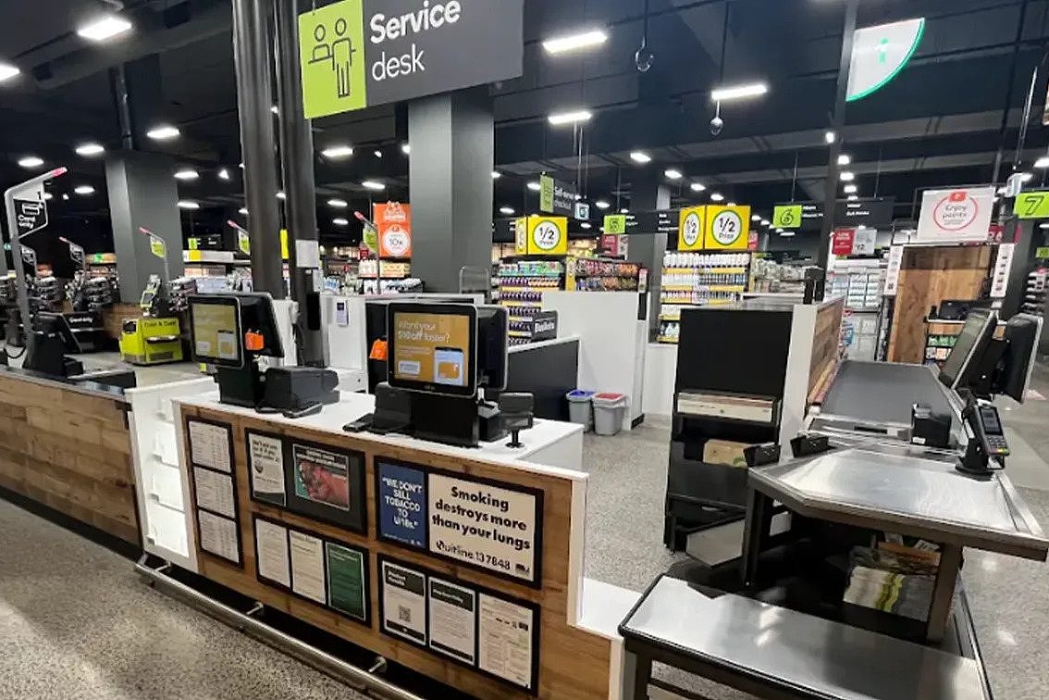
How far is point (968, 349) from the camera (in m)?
2.205
